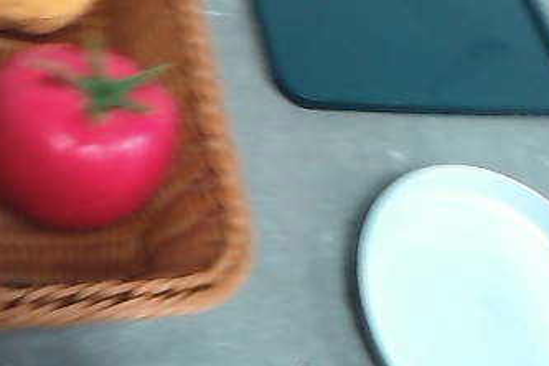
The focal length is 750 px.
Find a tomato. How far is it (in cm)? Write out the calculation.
Pixel: (76, 129)
Edge pixels: (77, 46), (77, 228)
Span in pixels = 228 - 46 = 182 px
Actual span ≈ 7.7 cm
Depth = focal length * actual span / span in pixels = 750 * 7.7 / 182 = 31.7 cm
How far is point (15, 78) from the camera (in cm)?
30.0
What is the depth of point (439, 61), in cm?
54.1
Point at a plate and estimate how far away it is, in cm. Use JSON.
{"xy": [505, 335], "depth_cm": 43.4}
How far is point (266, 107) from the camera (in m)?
0.452
